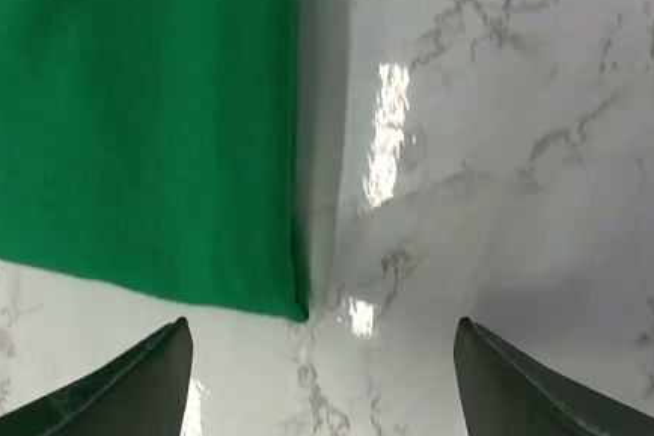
> Within 3cm, is the end effector aimed at the green cloth located at (73, 59)? True or false?
False
> Along the direction of approach, how far does the green cloth located at (73, 59) lie ahead of the tips in cm? Roughly is fine. Just the number.
6
